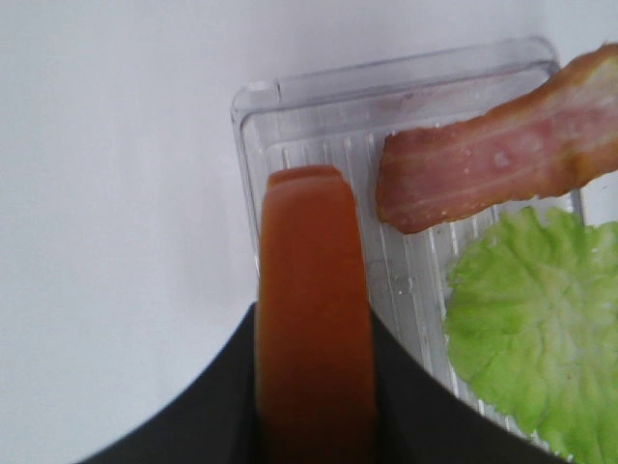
Input: Estimate the real-world distance between the point at column 515, row 274 and the point at column 233, row 149. Give it in inches. A rough figure will do. Number only.
Output: 6
Input: What's the z-distance of the point at column 515, row 274 from the camera, in inches? A rough figure will do. Number only.
Output: 9
Input: Could you work out the distance between the point at column 243, row 51 and the point at column 44, row 115, in inches? A rough figure will do. Number only.
Output: 4
Input: Please determine how far apart the point at column 214, row 102 and the point at column 292, row 384 are. Give it in inches. A rough figure will do. Number only.
Output: 7
